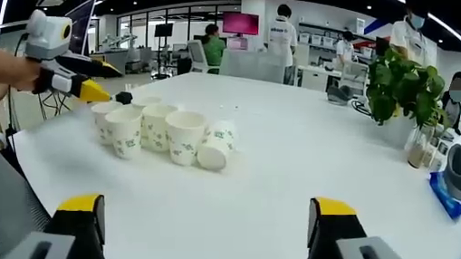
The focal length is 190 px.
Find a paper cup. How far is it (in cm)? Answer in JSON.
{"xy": [155, 141], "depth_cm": 37.6}
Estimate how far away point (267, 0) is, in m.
4.33
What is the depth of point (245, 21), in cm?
287.8
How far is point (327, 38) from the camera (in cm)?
385.9
